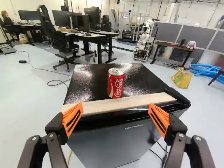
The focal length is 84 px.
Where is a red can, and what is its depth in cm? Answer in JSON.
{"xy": [115, 83], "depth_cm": 28.0}
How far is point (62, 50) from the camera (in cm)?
177.0
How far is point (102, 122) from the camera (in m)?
0.267
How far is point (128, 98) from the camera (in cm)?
33.1
